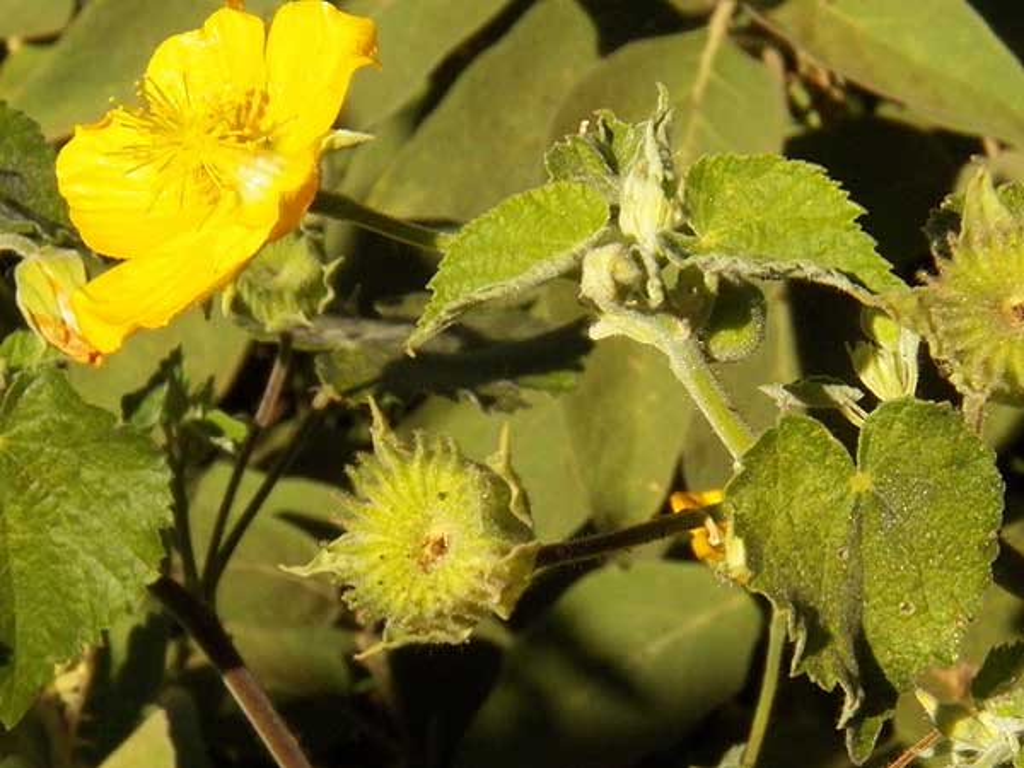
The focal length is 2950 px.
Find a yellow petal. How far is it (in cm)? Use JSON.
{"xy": [164, 280], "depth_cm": 21.3}
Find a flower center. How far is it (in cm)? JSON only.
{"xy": [207, 142], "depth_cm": 22.5}
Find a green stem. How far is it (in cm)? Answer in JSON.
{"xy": [244, 459], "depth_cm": 24.9}
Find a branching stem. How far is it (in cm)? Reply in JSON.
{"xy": [258, 500], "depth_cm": 24.9}
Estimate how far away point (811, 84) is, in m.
0.306
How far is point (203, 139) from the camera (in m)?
0.225
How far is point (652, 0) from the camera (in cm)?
29.3
